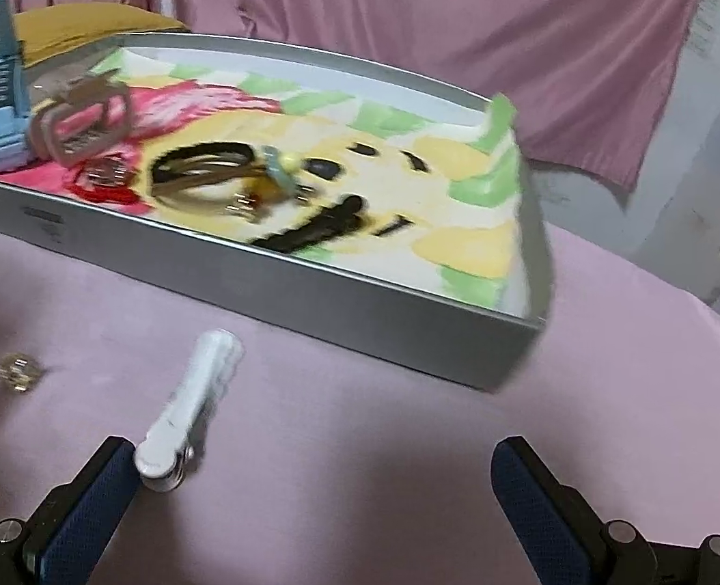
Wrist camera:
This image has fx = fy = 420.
(1) Using depth, how far is the white hair clip at x=189, y=401 from the small gold earring at x=20, y=372? In centimeters, please.
Solution: Approx. 6.3 cm.
(2) Estimate depth: the small gold earring at x=20, y=372. In centimeters, please.
Solution: Approx. 10.5 cm.
(3) Which lies at the greater depth: pixel x=568, y=334 or pixel x=152, y=260?
Solution: Pixel x=568, y=334.
(4) Estimate the camera's range to the black clip at x=315, y=230. In centimeters, please.
Solution: Approx. 16.9 cm.
(5) Determine the distance from the grey tray at x=350, y=298 to the black clip at x=315, y=230. In centimeters, please.
Solution: Approx. 5.5 cm.
(6) Camera distance of the white hair clip at x=189, y=401? In centimeters, please.
Solution: Approx. 11.8 cm.
(7) How far back from the lens is the blue watch at x=1, y=87? In centimeters, please.
Solution: Approx. 14.5 cm.
(8) How far from the camera would you say the grey tray at x=350, y=298 is? In centimeters, please.
Solution: Approx. 12.3 cm.
